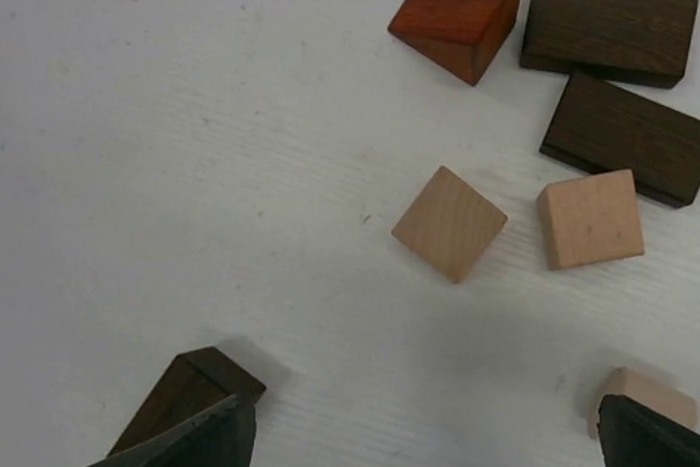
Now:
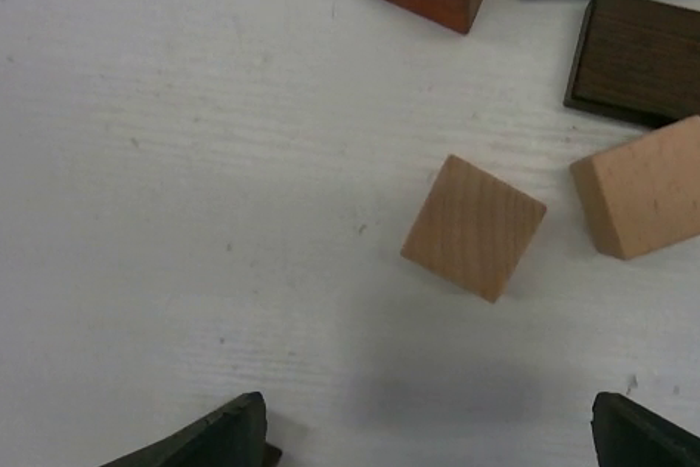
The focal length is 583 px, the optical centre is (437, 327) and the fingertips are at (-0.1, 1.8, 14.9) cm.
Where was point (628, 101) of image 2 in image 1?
[585, 154]
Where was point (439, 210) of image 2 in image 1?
[426, 204]
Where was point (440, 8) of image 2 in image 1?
[456, 62]
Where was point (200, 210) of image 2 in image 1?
[244, 181]
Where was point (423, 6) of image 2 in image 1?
[444, 59]
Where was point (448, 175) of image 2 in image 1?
[437, 179]
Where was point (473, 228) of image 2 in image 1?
[450, 222]
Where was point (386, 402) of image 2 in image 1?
[360, 359]
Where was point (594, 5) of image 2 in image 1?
[569, 80]
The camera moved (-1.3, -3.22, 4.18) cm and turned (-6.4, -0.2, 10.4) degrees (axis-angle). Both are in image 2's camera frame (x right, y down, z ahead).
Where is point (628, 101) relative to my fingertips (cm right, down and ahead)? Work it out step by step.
Match in image 1: (585, 154)
Lens distortion: small
Without the rotation = (585, 154) rotated by (6.4, 0.2, -10.4) degrees = (552, 55)
Shift in x = 552 − 628 = -76 px
Pixels from centre = 552 − 437 = 115 px
Depth = (focal length × move right − pixels from centre × move ahead) / shift = (583 × (-1.3) − 115 × 4.18) / (-76) = (-757.9 − 480.7) / (-76) = -1238.6 / (-76) = 16.3 cm
Right of the camera = (x − centre x) × depth / focal length = (628 − 437) × 16.3 / 583 = 5.3 cm
Down from the camera = (y − centre y) × depth / focal length = (101 − 327) × 16.3 / 583 = -6.3 cm
Offset = (right, down, depth) − fingertips = (5.3, -6.3, 16.3) − (-0.1, 1.8, 14.9) = (5.4, -8.1, 1.4) cm
Between the fingers? no
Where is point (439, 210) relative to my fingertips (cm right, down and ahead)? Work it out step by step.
Match in image 1: (426, 204)
Lens distortion: small
Without the rotation = (426, 204) rotated by (6.4, 0.2, -10.4) degrees = (399, 138)
Shift in y = 138 − 210 = -72 px
Pixels from centre = 138 − 327 = -189 px
Depth = (focal length × move down − pixels from centre × move ahead) / shift = (583 × (-3.22) − (-189) × 4.18) / (-72) = (-1877.26 − (-790.02)) / (-72) = -1087.24 / (-72) = 15.1 cm
Right of the camera = (x − centre x) × depth / focal length = (439 − 437) × 15.1 / 583 = 0.1 cm
Down from the camera = (y − centre y) × depth / focal length = (210 − 327) × 15.1 / 583 = -3.0 cm
Offset = (right, down, depth) − fingertips = (0.1, -3.0, 15.1) − (-0.1, 1.8, 14.9) = (0.2, -4.8, 0.2) cm
Between the fingers? no
